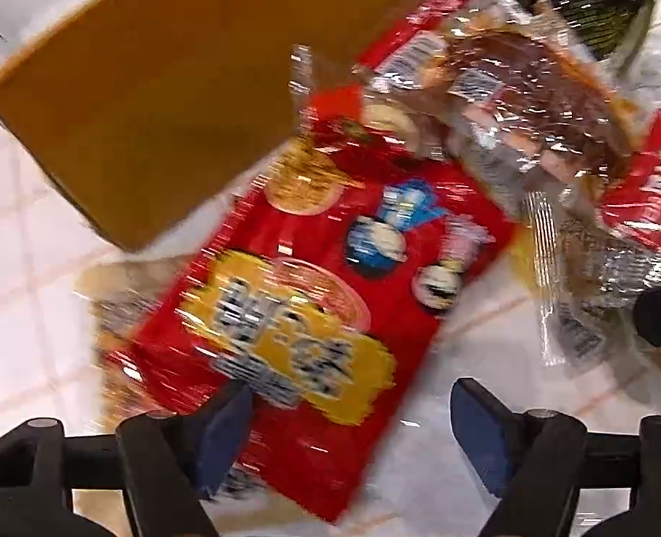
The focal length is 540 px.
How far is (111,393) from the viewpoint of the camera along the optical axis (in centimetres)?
19.3

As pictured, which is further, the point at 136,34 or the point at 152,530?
the point at 136,34

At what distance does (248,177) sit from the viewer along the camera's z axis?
0.756 feet

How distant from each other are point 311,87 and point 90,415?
162 millimetres

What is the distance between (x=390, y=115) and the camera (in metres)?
0.196

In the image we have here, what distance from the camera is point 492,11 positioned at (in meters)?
0.204

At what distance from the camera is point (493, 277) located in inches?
8.24

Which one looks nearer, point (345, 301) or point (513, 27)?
point (345, 301)

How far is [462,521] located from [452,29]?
0.630 feet

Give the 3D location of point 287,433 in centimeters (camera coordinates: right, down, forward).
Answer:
(-1.4, 5.3, 16.9)

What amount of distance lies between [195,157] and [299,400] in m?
0.097

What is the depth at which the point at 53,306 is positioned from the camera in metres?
0.224

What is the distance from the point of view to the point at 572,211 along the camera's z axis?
171 millimetres

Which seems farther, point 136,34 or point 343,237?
point 343,237

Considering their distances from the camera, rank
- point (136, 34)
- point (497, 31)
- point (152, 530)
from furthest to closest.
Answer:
1. point (497, 31)
2. point (136, 34)
3. point (152, 530)

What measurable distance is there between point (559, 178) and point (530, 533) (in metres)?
0.141

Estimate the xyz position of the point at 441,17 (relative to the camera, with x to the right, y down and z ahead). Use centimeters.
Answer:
(4.6, -10.6, 20.9)

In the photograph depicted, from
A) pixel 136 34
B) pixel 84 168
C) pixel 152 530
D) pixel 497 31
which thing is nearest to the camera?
pixel 152 530

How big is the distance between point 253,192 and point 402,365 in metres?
0.075

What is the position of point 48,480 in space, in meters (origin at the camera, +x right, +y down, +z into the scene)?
(-0.044, 0.033, 0.072)

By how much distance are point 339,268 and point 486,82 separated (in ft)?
0.304

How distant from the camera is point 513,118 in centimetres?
18.6

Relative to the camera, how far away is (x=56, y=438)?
0.282ft
